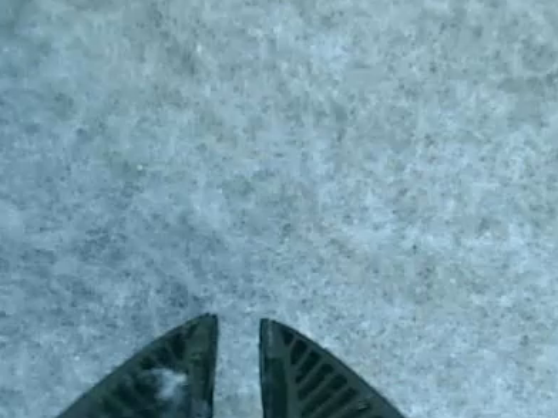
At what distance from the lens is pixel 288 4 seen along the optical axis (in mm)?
143

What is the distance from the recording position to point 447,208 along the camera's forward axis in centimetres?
14.0

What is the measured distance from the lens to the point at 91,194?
134 millimetres

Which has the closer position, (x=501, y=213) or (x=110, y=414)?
(x=110, y=414)

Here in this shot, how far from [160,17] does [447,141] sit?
0.068 metres

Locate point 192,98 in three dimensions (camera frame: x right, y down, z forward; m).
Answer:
(-0.018, -0.024, 0.138)

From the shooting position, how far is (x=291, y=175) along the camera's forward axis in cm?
13.8

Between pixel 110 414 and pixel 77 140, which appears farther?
pixel 77 140

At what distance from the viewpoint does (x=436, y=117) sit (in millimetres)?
142

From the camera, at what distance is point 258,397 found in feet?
0.430

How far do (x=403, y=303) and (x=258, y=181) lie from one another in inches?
1.60

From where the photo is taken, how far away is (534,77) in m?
0.145

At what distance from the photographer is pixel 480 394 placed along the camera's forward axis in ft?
0.445

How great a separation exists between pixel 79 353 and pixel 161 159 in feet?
0.141

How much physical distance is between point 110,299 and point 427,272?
67 millimetres

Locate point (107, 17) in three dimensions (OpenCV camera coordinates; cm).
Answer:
(-3.7, -4.1, 13.9)

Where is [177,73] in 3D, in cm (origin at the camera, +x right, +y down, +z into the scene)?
(-2.2, -2.9, 13.8)

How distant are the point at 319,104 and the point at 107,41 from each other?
47mm

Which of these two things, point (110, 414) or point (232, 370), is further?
point (232, 370)

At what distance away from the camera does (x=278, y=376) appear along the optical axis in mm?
109
